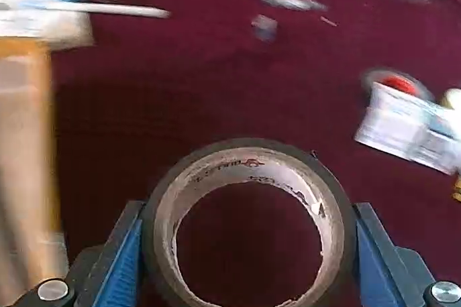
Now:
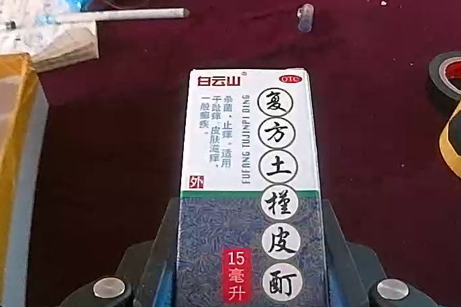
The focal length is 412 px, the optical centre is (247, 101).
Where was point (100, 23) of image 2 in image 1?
[89, 14]
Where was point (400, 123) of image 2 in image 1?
[341, 122]
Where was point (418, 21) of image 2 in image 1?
[357, 40]
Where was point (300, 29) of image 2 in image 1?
[261, 39]
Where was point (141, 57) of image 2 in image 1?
[127, 49]
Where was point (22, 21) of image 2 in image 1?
[9, 3]
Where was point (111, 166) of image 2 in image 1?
[112, 140]
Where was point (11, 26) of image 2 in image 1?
out of view
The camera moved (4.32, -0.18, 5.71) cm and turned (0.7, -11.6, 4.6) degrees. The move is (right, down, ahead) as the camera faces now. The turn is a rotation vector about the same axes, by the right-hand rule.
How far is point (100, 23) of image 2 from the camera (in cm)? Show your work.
Match in image 1: (89, 14)
Lens distortion: too large to triangulate
Estimated depth ≈ 34.8 cm
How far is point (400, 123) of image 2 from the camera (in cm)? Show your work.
Match in image 1: (341, 122)
Lens distortion: too large to triangulate
Estimated depth ≈ 23.5 cm
